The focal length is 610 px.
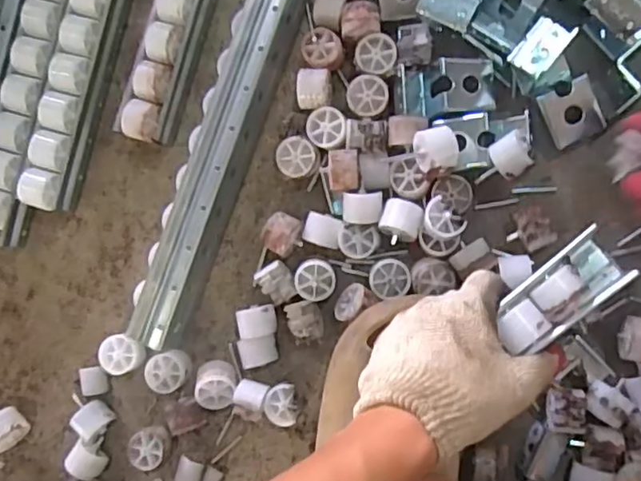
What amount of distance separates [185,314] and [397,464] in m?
0.273

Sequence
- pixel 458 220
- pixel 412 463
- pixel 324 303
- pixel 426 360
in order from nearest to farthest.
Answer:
pixel 412 463 → pixel 426 360 → pixel 458 220 → pixel 324 303

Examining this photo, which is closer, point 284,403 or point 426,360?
point 426,360

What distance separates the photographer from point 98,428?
572 millimetres

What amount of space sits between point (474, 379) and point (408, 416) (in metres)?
0.048

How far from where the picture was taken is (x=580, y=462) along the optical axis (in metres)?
0.491

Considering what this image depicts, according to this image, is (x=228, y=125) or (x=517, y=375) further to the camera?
(x=228, y=125)

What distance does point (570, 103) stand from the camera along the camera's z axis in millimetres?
489

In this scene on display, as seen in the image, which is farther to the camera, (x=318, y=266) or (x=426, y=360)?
(x=318, y=266)

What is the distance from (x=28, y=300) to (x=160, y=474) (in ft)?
0.693

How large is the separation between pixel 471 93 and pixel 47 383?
0.476 m

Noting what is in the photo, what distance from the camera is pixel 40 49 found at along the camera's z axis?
56.2 cm

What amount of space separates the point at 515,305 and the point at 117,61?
0.431 metres

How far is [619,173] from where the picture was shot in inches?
17.62

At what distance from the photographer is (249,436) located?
0.556m

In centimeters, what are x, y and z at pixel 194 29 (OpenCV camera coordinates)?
(-11.3, -19.1, 55.3)

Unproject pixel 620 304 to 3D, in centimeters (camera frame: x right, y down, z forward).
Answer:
(25.2, 5.3, 49.7)

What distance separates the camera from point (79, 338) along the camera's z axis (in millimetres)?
594

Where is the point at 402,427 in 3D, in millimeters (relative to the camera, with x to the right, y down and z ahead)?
(47, 107, 347)

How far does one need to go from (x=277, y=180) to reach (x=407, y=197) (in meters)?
0.123

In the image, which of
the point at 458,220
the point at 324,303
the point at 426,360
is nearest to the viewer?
the point at 426,360

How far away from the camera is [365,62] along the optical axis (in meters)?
0.522

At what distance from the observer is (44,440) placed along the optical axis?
1.959 ft
